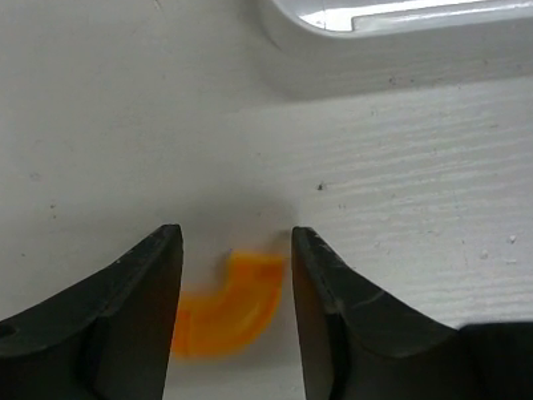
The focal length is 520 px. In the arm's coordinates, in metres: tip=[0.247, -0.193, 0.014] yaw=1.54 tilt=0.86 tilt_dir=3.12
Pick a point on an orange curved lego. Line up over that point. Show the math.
Orange curved lego: pixel (227, 314)
Spot straight below the gripper: (244, 235)
Offset right in the picture: about -0.005 m
Offset up in the picture: about -0.024 m
Picture right, in the arm's axes = (cos(yaw), sin(yaw)) = (cos(1.54), sin(1.54)) = (0.031, 1.000)
Picture up, in the arm's axes = (-sin(yaw), cos(yaw)) = (-1.000, 0.031)
Move = offset right * picture right + offset up * picture up = -0.005 * (0.031, 1.000) + (-0.024) * (-1.000, 0.031) = (0.024, -0.006) m
Target = tip + move = (0.247, -0.193) + (0.024, -0.006) = (0.271, -0.199) m
Length of the move = sqrt(0.024^2 + (-0.006)^2) = 0.025 m
Lined up to begin with (within 0.02 m)? 0.025 >= 0.02, so no
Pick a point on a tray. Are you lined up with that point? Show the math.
Tray: pixel (433, 21)
Spot straight below the gripper: (244, 235)
Offset right in the picture: about 0.043 m
Offset up in the picture: about 0.049 m
Picture right, in the arm's axes = (cos(yaw), sin(yaw)) = (cos(1.54), sin(1.54)) = (0.031, 1.000)
Picture up, in the arm's axes = (-sin(yaw), cos(yaw)) = (-1.000, 0.031)
Move = offset right * picture right + offset up * picture up = 0.043 * (0.031, 1.000) + 0.049 * (-1.000, 0.031) = (-0.048, 0.045) m
Target = tip + move = (0.247, -0.193) + (-0.048, 0.045) = (0.199, -0.148) m
Length of the move = sqrt((-0.048)^2 + 0.045^2) = 0.066 m
Lined up (within 0.02 m)? 0.066 >= 0.02, so no
